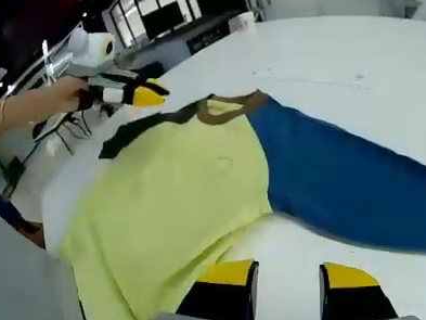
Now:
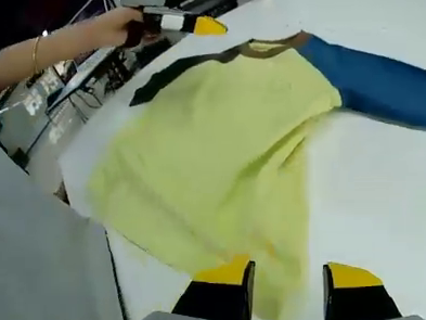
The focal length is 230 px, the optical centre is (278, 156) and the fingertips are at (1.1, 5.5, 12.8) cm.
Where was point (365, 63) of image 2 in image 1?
[320, 140]
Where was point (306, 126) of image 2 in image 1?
[231, 237]
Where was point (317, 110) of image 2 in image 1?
[245, 218]
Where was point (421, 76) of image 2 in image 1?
[384, 161]
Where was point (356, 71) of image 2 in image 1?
[304, 154]
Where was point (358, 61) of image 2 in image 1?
[312, 135]
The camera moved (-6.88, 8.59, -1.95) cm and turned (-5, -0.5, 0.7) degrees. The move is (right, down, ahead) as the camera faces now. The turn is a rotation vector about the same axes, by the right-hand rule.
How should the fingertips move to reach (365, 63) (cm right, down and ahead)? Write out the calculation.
Match in image 1: (320, 140)
Lens distortion: too large to triangulate
Depth by eye ≈ 28.2 cm
Right of the camera ≈ 12.0 cm
Down from the camera ≈ -12.8 cm
Offset = (right, down, depth) − fingertips = (12.0, -12.8, 28.2) − (1.1, 5.5, 12.8) = (10.9, -18.3, 15.4) cm
Between the fingers? no
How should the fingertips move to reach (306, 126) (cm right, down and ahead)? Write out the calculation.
Match in image 1: (231, 237)
Lens distortion: small
Corrected for the turn = (231, 237) rotated by (5, 0.5, -0.7) degrees = (235, 215)
Parallax in y = 215 − 126 = 89 px
Pixels from centre = 215 − 156 = 59 px
Depth = (focal length × move down − pixels from centre × move ahead) / parallax = (230 × 8.59 − 59 × (-1.95)) / 89 = (1975.7 − (-115.05)) / 89 = 2090.75 / 89 = 23.5 cm
Right of the camera = (x − centre x) × depth / focal length = (306 − 278) × 23.5 / 230 = 2.9 cm
Down from the camera = (y − centre y) × depth / focal length = (126 − 156) × 23.5 / 230 = -3.1 cm
Offset = (right, down, depth) − fingertips = (2.9, -3.1, 23.5) − (1.1, 5.5, 12.8) = (1.8, -8.6, 10.7) cm
Between the fingers? no
